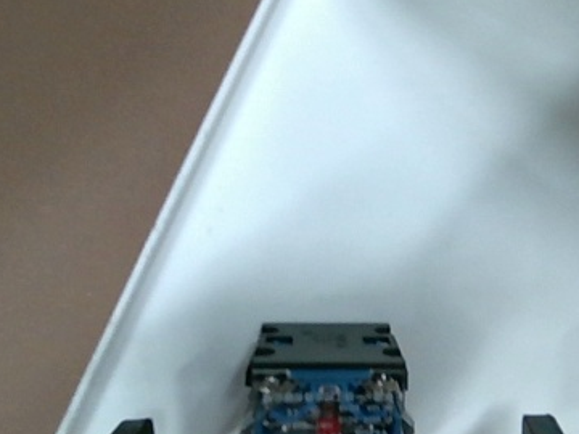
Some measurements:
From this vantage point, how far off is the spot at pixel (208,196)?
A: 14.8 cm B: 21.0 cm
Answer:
A: 14.8 cm
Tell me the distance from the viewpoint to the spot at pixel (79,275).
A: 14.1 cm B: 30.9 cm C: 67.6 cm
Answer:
B: 30.9 cm
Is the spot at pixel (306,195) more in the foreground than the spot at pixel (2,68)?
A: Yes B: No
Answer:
A: Yes
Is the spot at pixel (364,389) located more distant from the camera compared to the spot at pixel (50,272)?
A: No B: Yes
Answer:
A: No
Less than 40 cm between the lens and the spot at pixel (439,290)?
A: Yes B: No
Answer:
A: Yes
